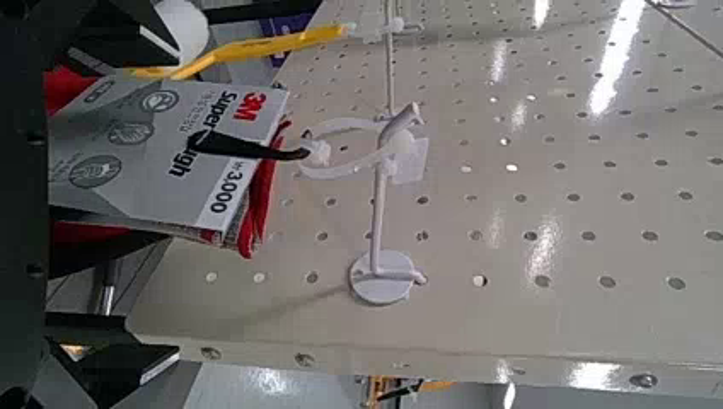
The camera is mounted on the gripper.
In terms of distance to the camera, between point [684, 133] and point [594, 69] the larger belongs to point [594, 69].
In terms of distance to the camera, between point [343, 254] and point [568, 115] the larger belongs to point [568, 115].
In terms of distance to the camera, between point [384, 285] and point [623, 184] the larger belongs to point [623, 184].
The range from the camera to point [493, 230] is 203 millimetres.
